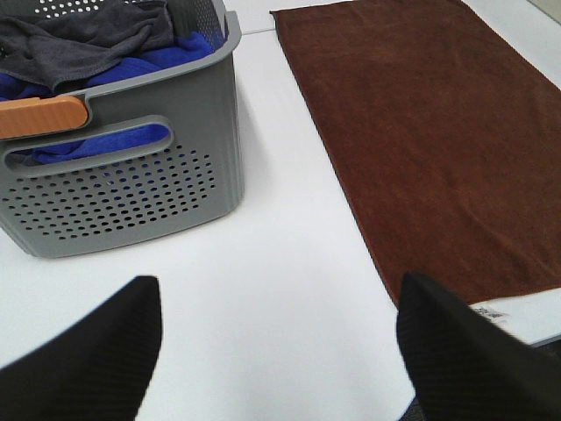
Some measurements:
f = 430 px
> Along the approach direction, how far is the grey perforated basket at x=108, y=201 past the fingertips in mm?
249 mm
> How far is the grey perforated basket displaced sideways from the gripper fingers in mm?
Left 144 mm
